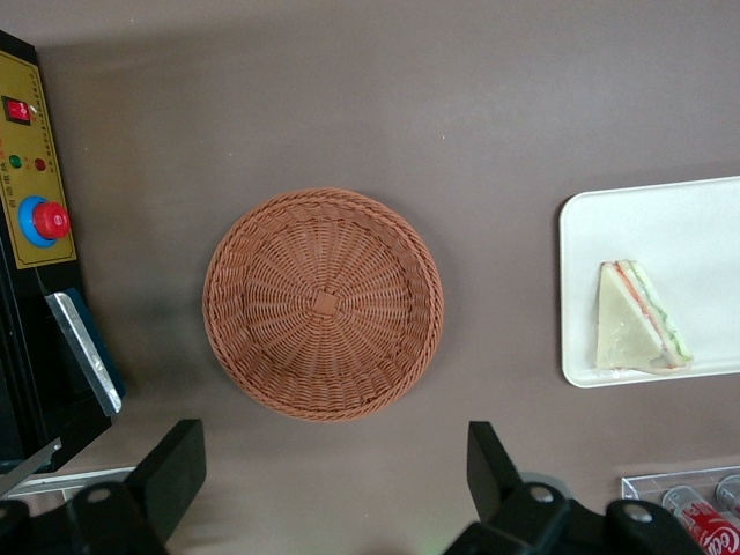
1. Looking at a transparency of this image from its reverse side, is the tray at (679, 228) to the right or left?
left
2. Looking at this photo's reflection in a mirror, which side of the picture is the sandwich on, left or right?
left
